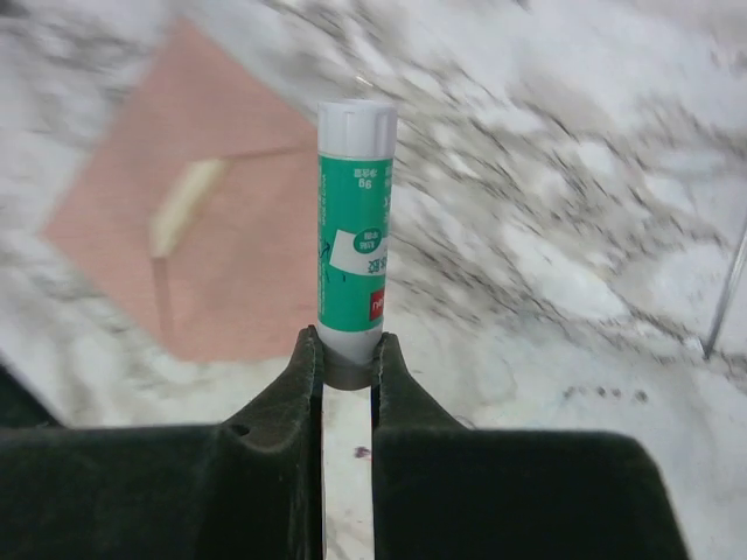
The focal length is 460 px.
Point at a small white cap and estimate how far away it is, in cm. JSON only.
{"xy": [356, 127], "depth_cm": 10.3}
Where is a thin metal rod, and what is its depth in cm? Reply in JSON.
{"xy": [725, 300], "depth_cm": 22.4}
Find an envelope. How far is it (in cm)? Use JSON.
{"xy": [242, 267], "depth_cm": 26.5}
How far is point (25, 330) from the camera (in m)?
0.306
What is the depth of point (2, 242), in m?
0.300
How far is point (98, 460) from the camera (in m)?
0.032
